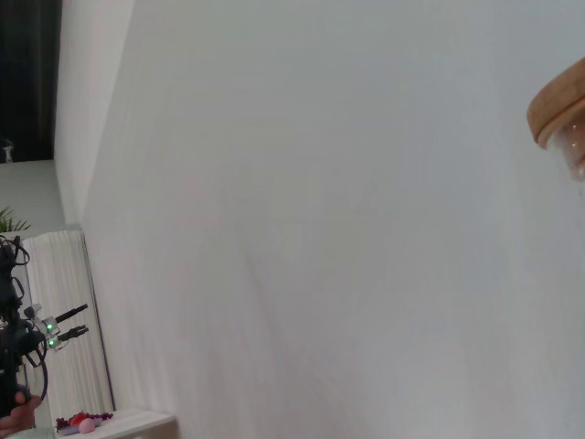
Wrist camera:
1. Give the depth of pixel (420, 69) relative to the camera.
Around 64.2 centimetres
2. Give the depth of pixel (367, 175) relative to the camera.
Around 76.6 centimetres
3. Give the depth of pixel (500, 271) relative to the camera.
Around 58.2 centimetres
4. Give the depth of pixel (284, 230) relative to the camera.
Around 101.8 centimetres
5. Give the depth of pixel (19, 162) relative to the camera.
Around 532.1 centimetres
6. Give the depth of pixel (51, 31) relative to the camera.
Around 387.7 centimetres
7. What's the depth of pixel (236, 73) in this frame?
Around 111.2 centimetres
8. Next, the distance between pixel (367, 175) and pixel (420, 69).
Around 17.2 centimetres
